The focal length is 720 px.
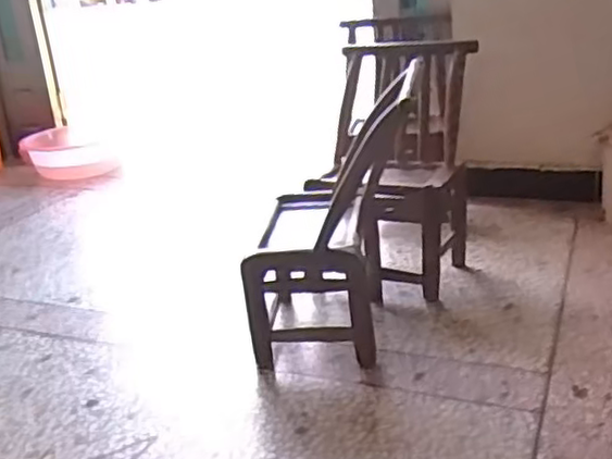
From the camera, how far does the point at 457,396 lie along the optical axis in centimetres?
153.0

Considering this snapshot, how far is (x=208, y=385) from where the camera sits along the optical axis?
1662mm

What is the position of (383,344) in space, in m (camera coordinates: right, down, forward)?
(0.189, 0.281, 1.756)

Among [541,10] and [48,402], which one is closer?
[48,402]

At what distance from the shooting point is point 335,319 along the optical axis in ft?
6.703

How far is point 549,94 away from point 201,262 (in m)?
1.462

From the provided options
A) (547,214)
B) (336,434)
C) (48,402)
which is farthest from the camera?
(547,214)

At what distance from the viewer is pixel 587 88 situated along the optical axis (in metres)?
2.693

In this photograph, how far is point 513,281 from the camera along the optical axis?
2028 millimetres

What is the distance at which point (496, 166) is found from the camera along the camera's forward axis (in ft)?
9.214

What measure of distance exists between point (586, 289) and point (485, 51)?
3.839 ft

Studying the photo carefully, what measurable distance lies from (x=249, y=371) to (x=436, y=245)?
605mm

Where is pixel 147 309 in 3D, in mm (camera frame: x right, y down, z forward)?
(-471, 237, 2150)

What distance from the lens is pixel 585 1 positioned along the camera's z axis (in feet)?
8.684

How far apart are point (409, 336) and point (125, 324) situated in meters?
0.822

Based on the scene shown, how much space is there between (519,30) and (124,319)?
1.788 meters

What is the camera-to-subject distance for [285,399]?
1.562 m

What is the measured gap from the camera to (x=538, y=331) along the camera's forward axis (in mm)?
1767

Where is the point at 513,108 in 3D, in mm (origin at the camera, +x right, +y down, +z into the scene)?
(807, -471, 2774)

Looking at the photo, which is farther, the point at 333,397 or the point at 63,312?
the point at 63,312

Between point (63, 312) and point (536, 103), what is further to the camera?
point (536, 103)

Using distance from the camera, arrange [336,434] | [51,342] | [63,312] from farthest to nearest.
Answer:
[63,312]
[51,342]
[336,434]

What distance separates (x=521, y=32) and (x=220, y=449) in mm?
2015
